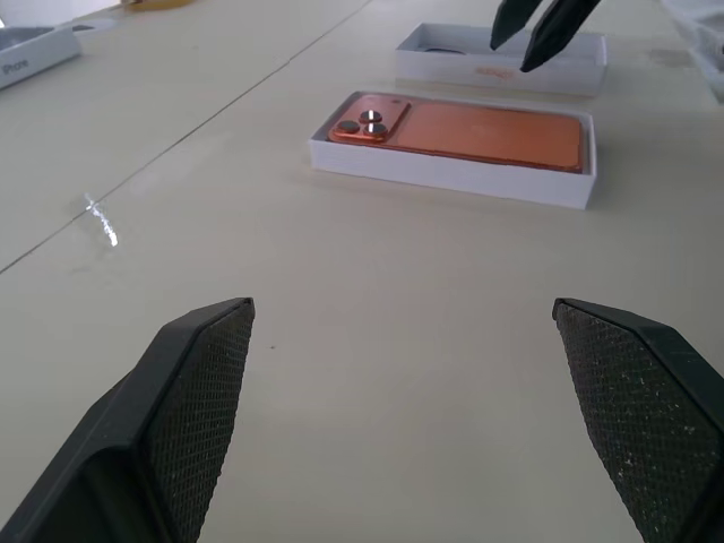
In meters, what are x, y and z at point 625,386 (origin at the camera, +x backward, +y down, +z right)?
(-0.076, 0.019, 0.045)

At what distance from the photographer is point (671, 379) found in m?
0.065

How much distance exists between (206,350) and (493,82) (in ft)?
1.285

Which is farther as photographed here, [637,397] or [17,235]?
[17,235]

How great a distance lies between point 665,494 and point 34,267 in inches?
11.12

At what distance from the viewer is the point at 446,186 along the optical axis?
27.7 centimetres

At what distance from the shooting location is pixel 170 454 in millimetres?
61

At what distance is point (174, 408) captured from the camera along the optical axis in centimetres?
6.2

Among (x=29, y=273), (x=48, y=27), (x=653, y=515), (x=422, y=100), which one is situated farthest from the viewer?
(x=48, y=27)

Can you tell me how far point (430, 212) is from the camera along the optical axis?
26.4 centimetres

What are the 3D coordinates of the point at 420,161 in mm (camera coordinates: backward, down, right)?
(-269, -68, 35)

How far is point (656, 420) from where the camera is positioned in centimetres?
6.8

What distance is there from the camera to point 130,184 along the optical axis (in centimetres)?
29.6

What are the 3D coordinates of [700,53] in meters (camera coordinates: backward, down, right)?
(-0.421, -0.211, 0.324)

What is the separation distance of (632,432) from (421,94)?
0.365m

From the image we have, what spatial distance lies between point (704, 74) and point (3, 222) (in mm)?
560

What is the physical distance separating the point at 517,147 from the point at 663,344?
22.1 cm

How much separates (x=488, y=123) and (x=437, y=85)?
130 millimetres

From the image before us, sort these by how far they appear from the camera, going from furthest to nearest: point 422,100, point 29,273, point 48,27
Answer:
point 48,27
point 422,100
point 29,273

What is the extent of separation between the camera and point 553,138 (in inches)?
10.84

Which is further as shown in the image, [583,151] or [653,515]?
[583,151]

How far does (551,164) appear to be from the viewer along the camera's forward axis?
0.253 metres

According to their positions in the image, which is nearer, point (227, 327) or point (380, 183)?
point (227, 327)
